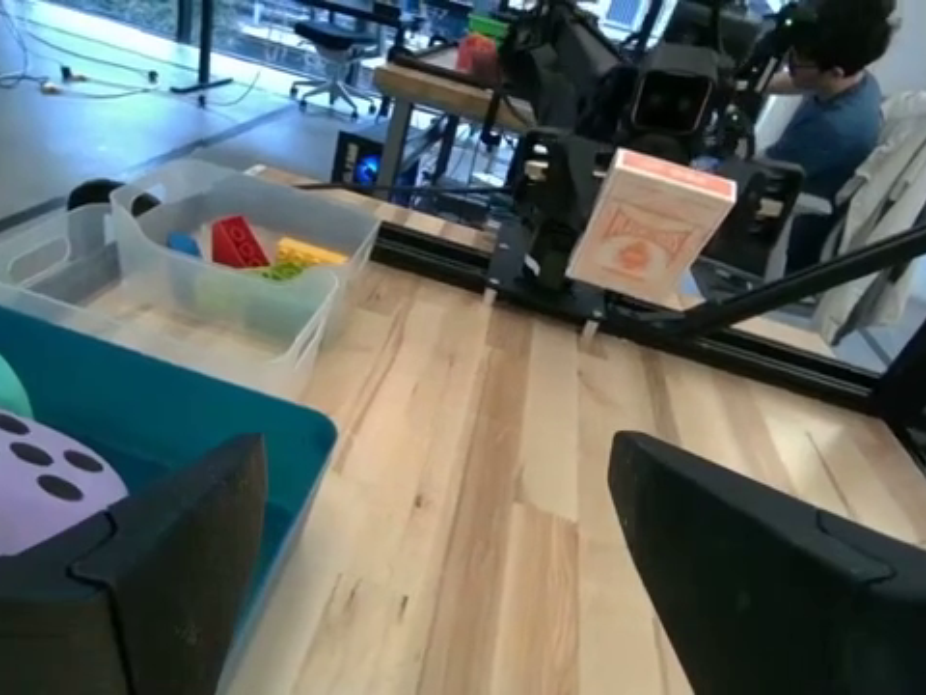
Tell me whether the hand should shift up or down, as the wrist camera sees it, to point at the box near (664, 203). up
